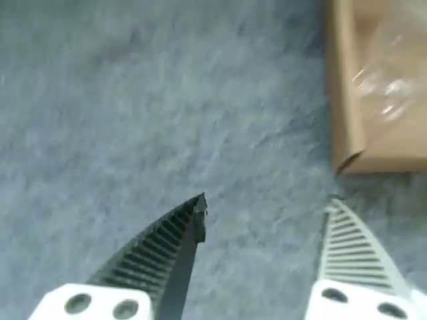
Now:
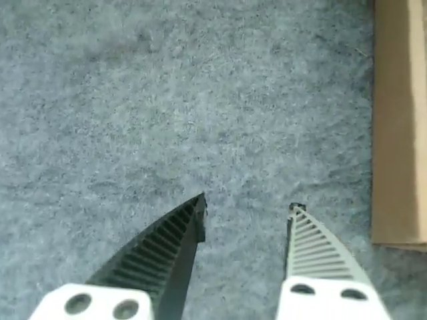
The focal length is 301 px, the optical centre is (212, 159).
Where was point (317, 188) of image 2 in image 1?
[280, 136]
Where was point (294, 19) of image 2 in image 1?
[249, 10]
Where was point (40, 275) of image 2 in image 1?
[80, 233]
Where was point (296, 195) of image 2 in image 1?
[265, 144]
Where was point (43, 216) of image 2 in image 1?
[75, 189]
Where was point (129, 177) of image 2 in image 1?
[137, 150]
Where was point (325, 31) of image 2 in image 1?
[274, 16]
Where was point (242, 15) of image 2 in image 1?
[208, 13]
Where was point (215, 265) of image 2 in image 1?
[210, 204]
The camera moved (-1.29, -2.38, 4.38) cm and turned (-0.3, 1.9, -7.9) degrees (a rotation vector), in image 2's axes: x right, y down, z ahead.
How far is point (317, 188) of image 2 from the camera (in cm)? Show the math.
In image 1: (280, 136)
Lens distortion: small
With the camera's turn undone = (280, 136) rotated by (0.3, -1.9, 7.9) degrees = (272, 143)
Shift in x = 272 - 317 = -45 px
Pixels from centre = 272 - 212 = 60 px
Depth = (focal length * move right - pixels from centre * move ahead) / shift = (301 * (-1.29) - 60 * 4.38) / (-45) = (-388.29 - 262.8) / (-45) = -651.09 / (-45) = 14.5 cm
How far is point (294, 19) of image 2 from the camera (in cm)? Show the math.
In image 1: (249, 10)
Lens distortion: small
With the camera's turn undone = (249, 10) rotated by (0.3, -1.9, 7.9) degrees = (259, 15)
Shift in x = 259 - 294 = -35 px
Pixels from centre = 259 - 212 = 47 px
Depth = (focal length * move right - pixels from centre * move ahead) / shift = (301 * (-1.29) - 47 * 4.38) / (-35) = (-388.29 - 205.86) / (-35) = -594.15 / (-35) = 17.0 cm
